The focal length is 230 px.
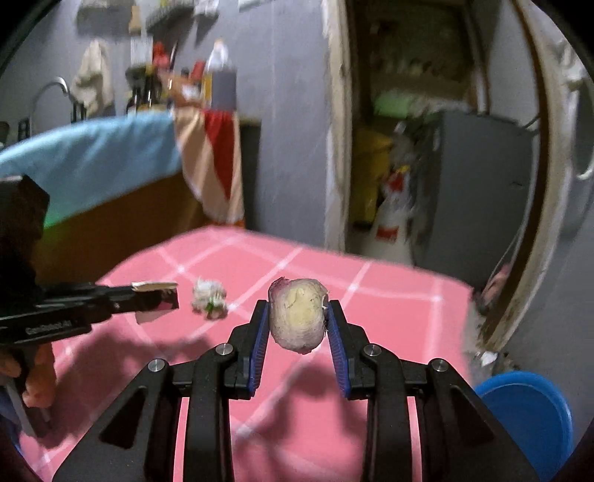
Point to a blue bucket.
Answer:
(527, 412)

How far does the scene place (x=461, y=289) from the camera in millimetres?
249

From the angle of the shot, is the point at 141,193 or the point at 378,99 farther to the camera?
the point at 378,99

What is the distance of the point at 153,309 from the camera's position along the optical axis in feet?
0.475

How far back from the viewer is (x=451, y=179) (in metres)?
0.733

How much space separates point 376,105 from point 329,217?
125.3 cm

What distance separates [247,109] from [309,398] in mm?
726

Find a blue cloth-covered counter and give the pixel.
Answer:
(92, 156)

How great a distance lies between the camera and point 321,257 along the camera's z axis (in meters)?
0.340

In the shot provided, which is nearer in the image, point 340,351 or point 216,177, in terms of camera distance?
point 340,351

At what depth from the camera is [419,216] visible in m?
1.137

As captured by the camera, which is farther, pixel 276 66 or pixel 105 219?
pixel 276 66

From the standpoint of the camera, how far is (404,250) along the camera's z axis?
1348mm

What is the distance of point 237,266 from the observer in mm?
316

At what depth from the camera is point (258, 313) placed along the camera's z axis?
0.103 m

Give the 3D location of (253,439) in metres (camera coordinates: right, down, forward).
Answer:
(-0.028, 0.131, 0.113)

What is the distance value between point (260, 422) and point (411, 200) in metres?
1.524

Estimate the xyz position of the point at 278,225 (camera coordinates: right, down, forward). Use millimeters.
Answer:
(-52, -69, 744)

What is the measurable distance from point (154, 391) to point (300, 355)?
15.5 cm
